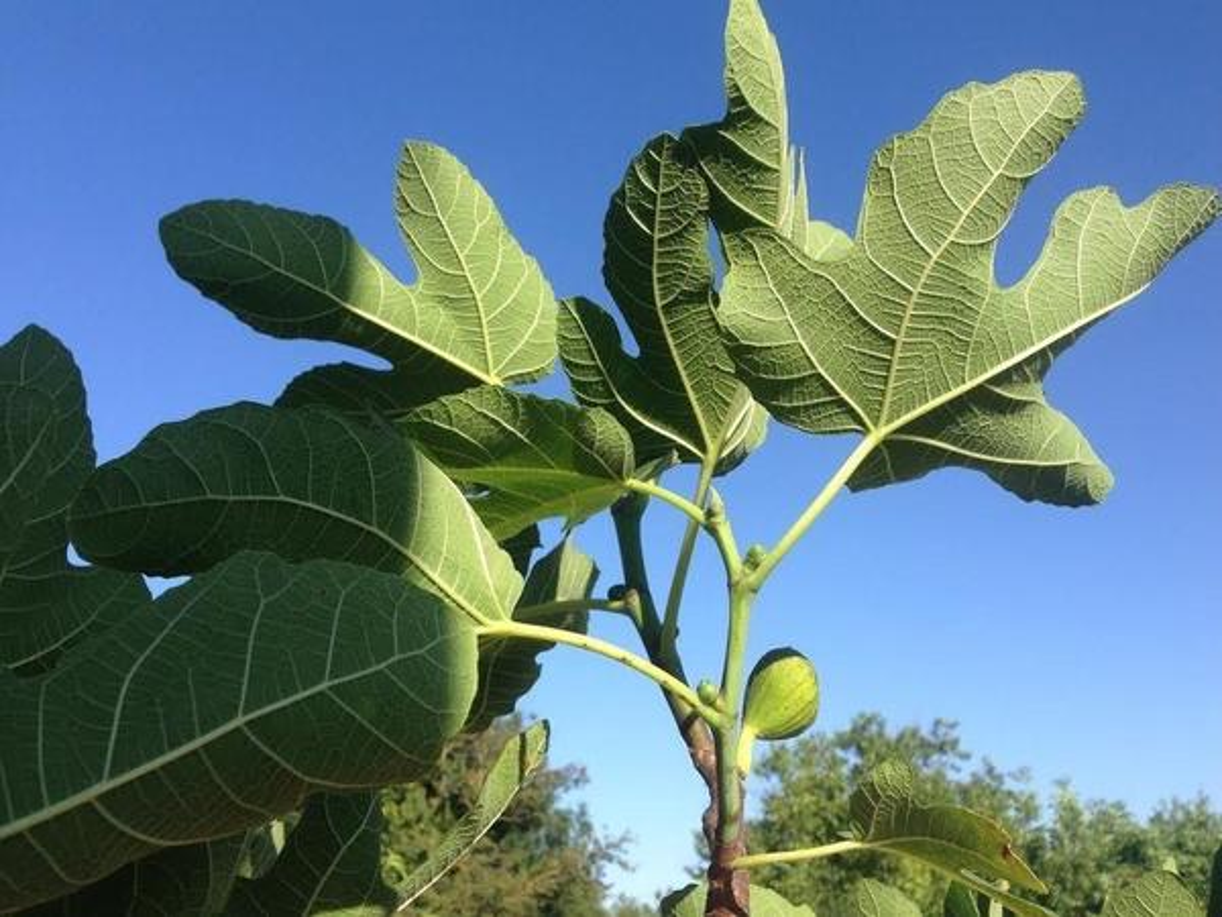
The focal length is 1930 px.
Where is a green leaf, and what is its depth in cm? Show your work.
Position in the image: (948, 300)
Edges: (781, 418), (1212, 190)
Size in pixels = sqrt((1212 - 781)^2 + (418 - 190)^2) = 488 px
Physical size ≈ 18.7 cm
Depth = focal length * physical size / size in pixels = 1930 * 18.7 / 488 = 74.0 cm
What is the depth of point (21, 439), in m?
0.665
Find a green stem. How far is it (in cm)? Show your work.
Position in the image: (732, 708)
Edges: (726, 842), (740, 577)
Size in pixels = sqrt((740 - 726)^2 + (842 - 577)^2) = 265 px
Physical size ≈ 9.8 cm
Depth = focal length * physical size / size in pixels = 1930 * 9.8 / 265 = 71.4 cm
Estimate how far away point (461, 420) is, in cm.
73.4
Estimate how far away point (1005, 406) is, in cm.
75.5
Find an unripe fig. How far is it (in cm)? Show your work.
Position in the image: (781, 695)
Edges: (766, 738), (795, 651)
Size in pixels = sqrt((795 - 766)^2 + (738 - 651)^2) = 92 px
Physical size ≈ 3.4 cm
Depth = focal length * physical size / size in pixels = 1930 * 3.4 / 92 = 71.3 cm
